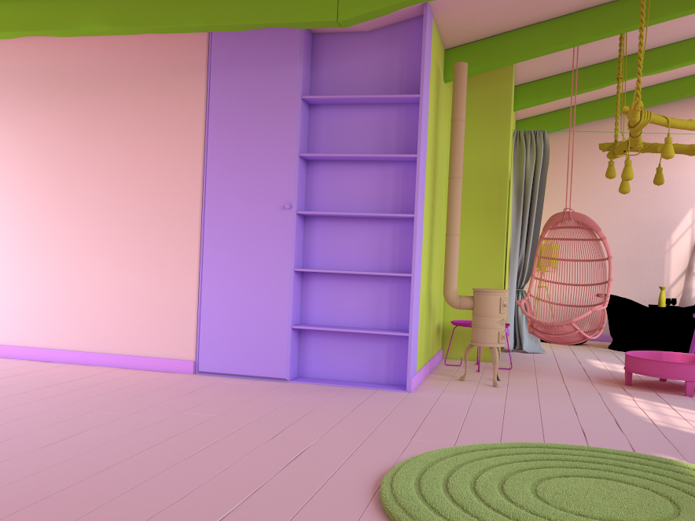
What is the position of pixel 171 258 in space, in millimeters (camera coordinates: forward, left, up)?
(5986, 1502, 13)

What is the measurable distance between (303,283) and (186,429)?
2141 mm

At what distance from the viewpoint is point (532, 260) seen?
8726 mm

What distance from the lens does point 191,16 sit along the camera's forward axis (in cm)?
509

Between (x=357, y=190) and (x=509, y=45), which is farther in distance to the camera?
(x=509, y=45)

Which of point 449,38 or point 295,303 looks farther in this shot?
point 449,38

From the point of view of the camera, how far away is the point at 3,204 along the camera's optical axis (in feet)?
21.0

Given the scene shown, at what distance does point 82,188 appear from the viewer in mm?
6205

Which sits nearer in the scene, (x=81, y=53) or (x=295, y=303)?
(x=295, y=303)

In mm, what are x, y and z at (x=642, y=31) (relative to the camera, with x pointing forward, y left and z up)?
(5591, -2367, 1840)

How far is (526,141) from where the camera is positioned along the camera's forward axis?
8779 millimetres

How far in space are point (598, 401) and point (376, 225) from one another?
7.40 feet

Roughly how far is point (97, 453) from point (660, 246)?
29.1ft

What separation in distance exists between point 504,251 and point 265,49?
3.32 meters

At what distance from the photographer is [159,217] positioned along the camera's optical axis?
6018 mm

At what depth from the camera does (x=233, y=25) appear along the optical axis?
5.04 metres

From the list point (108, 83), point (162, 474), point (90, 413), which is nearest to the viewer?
point (162, 474)

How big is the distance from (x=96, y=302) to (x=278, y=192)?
193cm

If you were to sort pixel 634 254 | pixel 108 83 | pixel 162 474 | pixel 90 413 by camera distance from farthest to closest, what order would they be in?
pixel 634 254 → pixel 108 83 → pixel 90 413 → pixel 162 474

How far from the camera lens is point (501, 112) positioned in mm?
7479

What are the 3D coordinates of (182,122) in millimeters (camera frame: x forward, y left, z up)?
(5979, 1408, 1177)

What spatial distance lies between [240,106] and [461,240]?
9.67 feet

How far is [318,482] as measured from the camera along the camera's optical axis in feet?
10.4
